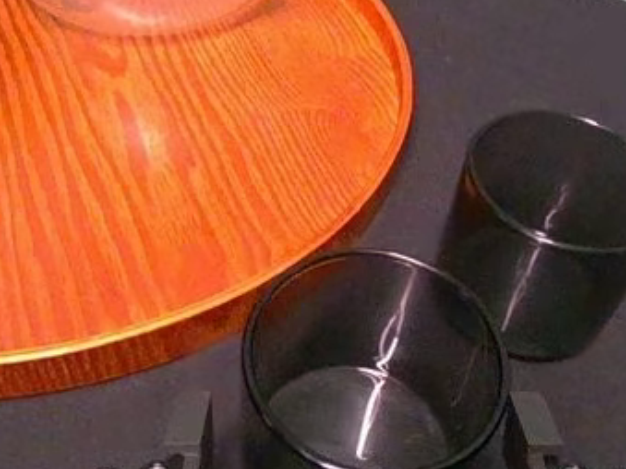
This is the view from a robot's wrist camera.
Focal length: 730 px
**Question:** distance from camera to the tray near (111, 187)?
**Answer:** 0.290 metres.

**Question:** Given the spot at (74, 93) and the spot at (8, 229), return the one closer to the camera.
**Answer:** The spot at (8, 229).

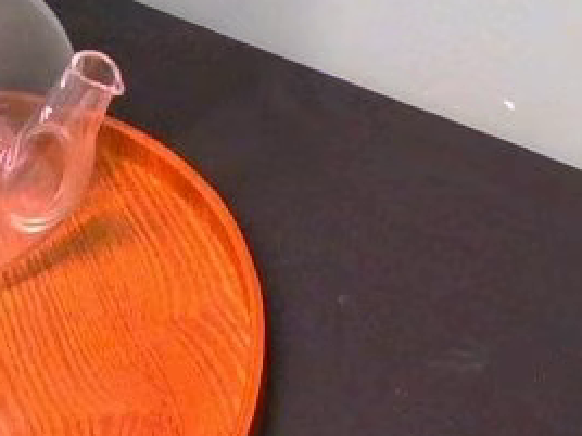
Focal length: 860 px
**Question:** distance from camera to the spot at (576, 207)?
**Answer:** 0.354 metres.

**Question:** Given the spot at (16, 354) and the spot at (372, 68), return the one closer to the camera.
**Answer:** The spot at (16, 354).

